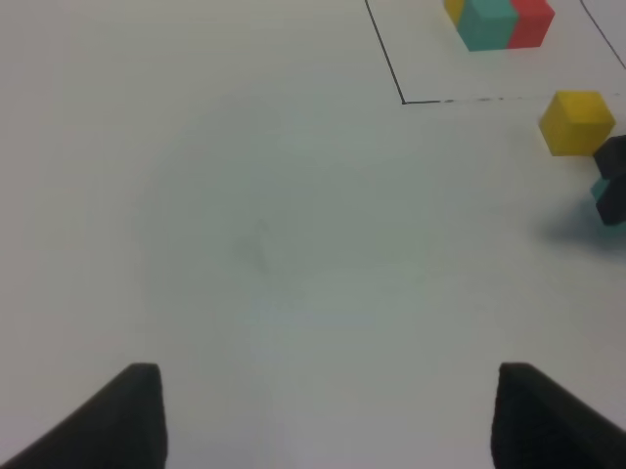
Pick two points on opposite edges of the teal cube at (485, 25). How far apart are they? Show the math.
Real size: about 5.6 cm
Edges: (458, 25), (514, 25)
Size in pixels = 514 - 458 = 56 px
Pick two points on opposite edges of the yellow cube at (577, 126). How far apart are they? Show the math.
Real size: about 5.2 cm
Edges: (577, 91), (577, 154)
Size in pixels = 154 - 91 = 63 px
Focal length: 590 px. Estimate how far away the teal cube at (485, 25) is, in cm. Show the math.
Distance = focal length * real size / size in pixels = 590 * 5.6 / 56 = 59.0 cm
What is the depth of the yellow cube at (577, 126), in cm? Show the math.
Distance = focal length * real size / size in pixels = 590 * 5.2 / 63 = 48.7 cm
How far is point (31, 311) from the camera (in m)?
0.374
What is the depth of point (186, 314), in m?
0.382
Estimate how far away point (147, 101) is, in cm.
50.0
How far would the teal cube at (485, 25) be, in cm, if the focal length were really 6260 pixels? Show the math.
Distance = focal length * real size / size in pixels = 6260 * 5.6 / 56 = 626.0 cm
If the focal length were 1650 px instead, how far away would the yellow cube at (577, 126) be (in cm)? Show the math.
Distance = focal length * real size / size in pixels = 1650 * 5.2 / 63 = 136.2 cm
